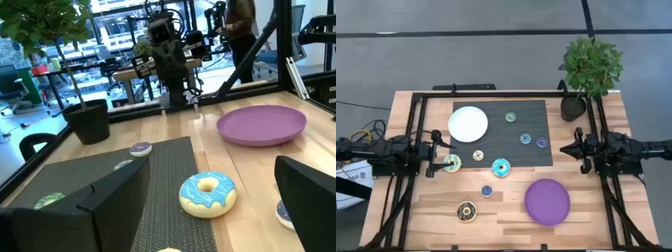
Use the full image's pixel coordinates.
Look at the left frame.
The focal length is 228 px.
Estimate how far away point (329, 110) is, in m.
0.548
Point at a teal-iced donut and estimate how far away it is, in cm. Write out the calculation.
Position in the image: (207, 194)
Endpoints: (178, 194), (236, 194)
Span in pixels = 236 − 178 = 58 px
Real span ≈ 8.0 cm
Distance from the camera = focal length × real span / span in pixels = 228 × 8.0 / 58 = 31.4 cm
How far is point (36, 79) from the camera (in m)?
4.252
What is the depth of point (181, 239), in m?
0.277
